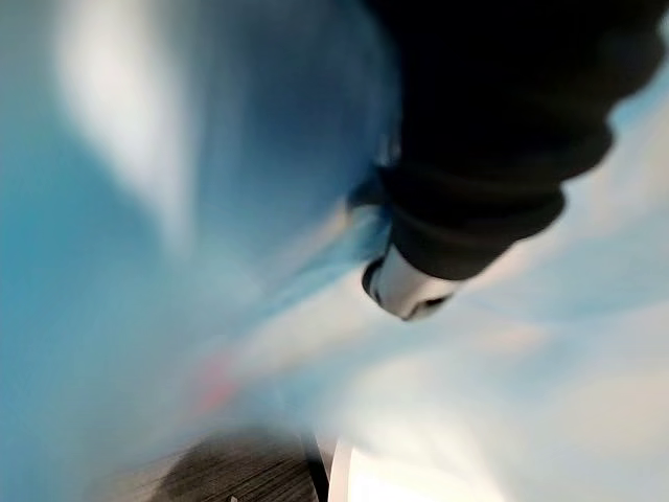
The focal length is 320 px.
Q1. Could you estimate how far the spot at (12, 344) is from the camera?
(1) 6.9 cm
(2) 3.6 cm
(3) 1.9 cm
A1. 1

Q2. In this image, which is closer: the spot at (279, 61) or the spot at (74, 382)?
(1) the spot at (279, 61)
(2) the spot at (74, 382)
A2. 1

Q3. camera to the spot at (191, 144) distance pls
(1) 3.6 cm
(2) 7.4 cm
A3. 2

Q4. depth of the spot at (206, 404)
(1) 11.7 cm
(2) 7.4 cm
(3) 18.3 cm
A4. 1

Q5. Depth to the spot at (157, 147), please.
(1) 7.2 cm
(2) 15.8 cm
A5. 1

